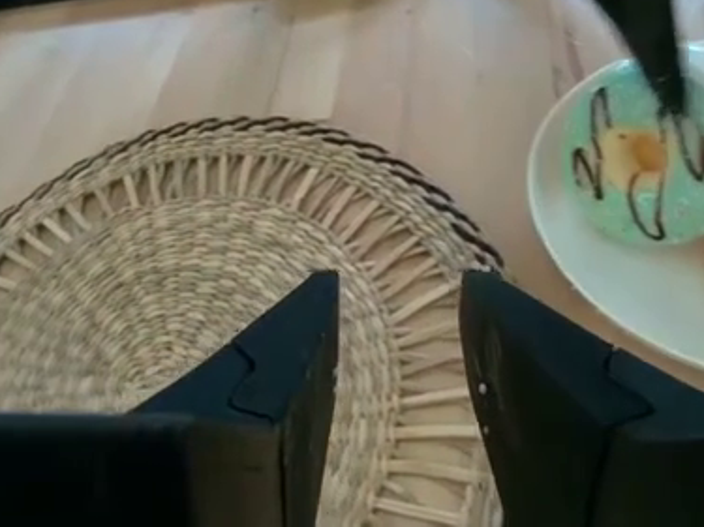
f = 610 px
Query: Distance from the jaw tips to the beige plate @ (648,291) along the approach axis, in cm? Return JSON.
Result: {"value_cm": 15.5}
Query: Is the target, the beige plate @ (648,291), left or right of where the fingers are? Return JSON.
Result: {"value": "right"}
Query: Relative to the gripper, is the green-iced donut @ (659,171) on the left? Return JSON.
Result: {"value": false}
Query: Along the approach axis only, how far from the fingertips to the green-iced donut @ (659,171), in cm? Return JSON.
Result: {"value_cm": 17.4}
